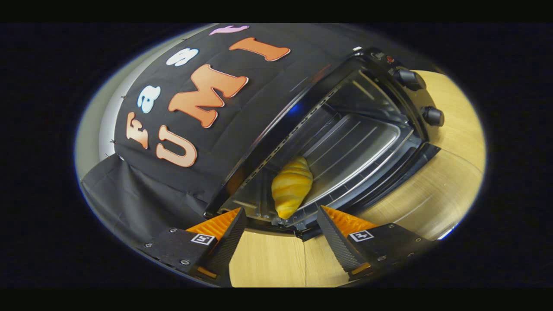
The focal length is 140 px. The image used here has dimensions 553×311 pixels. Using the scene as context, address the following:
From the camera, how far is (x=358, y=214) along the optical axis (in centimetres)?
18.7

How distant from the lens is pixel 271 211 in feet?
0.82

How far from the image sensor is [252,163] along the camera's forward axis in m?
0.14

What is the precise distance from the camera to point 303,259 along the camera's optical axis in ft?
0.67

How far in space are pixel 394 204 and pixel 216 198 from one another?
24.2cm

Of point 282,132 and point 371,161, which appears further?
point 371,161

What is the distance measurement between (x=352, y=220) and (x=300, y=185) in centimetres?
12.4

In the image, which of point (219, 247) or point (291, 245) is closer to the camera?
point (219, 247)

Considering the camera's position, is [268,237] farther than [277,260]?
Yes

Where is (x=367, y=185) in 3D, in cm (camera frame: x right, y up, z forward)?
(12.3, -3.9, 17.3)

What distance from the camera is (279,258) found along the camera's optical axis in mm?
255

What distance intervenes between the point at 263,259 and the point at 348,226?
0.34 metres

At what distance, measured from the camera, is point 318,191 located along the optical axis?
0.746 feet

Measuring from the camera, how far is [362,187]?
0.17 meters

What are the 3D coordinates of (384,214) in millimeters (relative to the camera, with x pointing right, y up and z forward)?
(148, -86, 146)

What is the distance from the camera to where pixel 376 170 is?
0.16 metres

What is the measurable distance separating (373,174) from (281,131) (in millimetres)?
141
